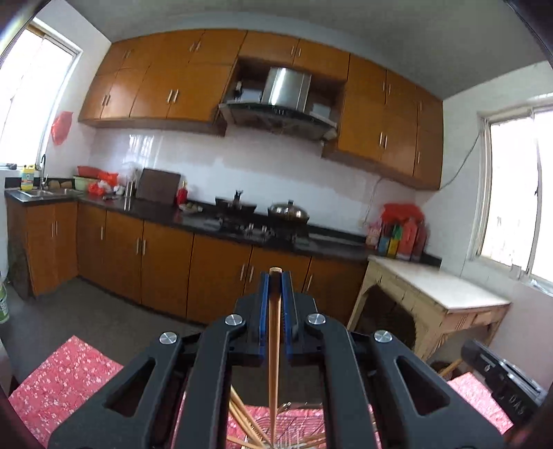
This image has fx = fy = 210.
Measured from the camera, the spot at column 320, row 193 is 1828 mm away.
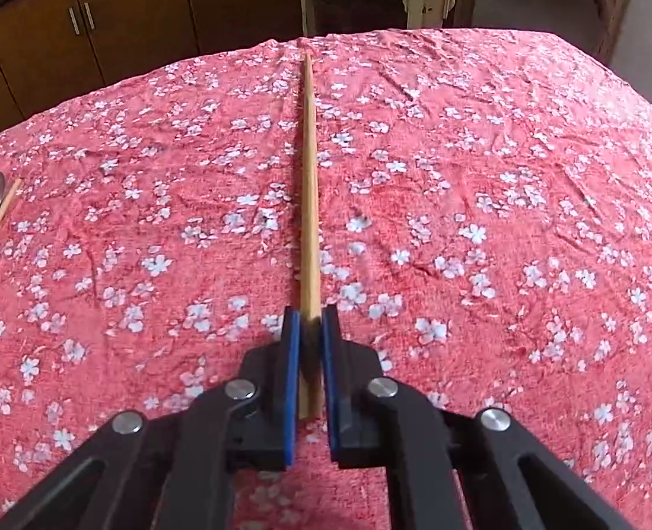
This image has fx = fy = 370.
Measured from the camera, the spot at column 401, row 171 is 181 mm away.
